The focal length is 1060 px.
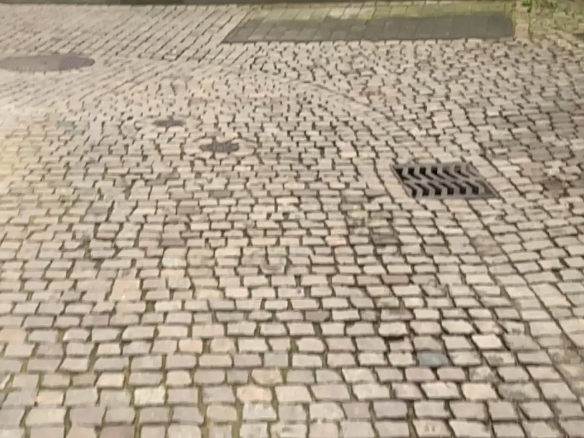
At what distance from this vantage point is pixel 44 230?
4292mm

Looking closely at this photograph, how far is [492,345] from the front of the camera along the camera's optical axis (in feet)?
10.9

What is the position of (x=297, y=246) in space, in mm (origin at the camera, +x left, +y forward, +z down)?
(-22, 4136, 102)

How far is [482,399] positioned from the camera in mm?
3000

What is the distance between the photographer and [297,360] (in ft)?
10.5

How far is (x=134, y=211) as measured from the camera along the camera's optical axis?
4525 millimetres

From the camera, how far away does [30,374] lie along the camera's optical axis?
3094 mm

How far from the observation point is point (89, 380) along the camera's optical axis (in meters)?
3.07

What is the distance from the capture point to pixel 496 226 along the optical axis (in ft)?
14.3

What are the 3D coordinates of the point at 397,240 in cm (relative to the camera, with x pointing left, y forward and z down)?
(-41, 420, 8)

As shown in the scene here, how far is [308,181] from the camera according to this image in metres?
4.93
